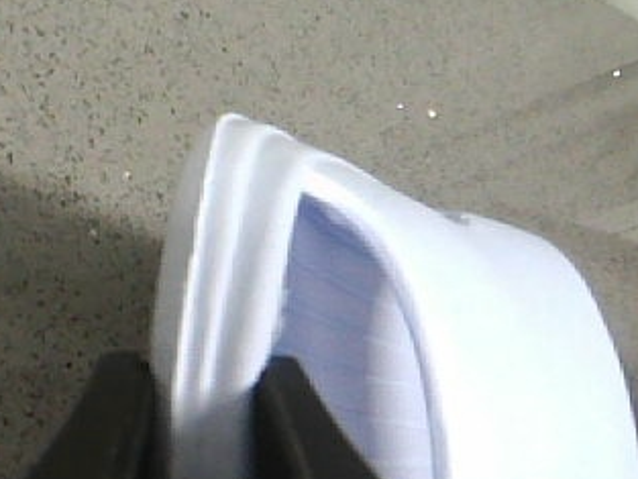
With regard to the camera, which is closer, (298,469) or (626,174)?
(298,469)

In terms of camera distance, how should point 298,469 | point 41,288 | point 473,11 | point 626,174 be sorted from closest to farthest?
point 298,469 < point 41,288 < point 473,11 < point 626,174

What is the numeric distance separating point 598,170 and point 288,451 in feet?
1.90

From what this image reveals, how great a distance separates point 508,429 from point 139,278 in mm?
150

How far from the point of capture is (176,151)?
32.5cm

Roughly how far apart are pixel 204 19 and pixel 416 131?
141 mm

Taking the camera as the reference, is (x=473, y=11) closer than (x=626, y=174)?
Yes

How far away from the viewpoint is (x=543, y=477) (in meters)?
0.18

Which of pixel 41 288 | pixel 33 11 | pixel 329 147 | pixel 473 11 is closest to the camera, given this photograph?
pixel 41 288

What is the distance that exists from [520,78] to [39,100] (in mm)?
374

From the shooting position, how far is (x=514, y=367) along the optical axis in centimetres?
17.8

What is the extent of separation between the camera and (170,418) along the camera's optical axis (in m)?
0.10

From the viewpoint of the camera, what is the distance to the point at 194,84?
345 millimetres

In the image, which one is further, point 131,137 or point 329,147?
point 329,147

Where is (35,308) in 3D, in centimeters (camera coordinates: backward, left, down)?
(-25.9, 7.4, 1.8)

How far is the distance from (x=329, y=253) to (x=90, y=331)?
122 mm

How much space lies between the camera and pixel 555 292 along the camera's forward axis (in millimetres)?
204

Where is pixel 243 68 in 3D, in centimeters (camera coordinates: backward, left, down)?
(-37.2, 2.8, -6.4)

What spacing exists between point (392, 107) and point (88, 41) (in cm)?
18.2

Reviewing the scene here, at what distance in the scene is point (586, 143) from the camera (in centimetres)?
64.3

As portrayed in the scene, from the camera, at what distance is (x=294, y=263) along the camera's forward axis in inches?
6.69

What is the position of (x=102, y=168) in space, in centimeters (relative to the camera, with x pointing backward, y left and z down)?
(-29.5, 6.4, -2.1)

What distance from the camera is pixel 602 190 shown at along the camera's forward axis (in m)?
0.64
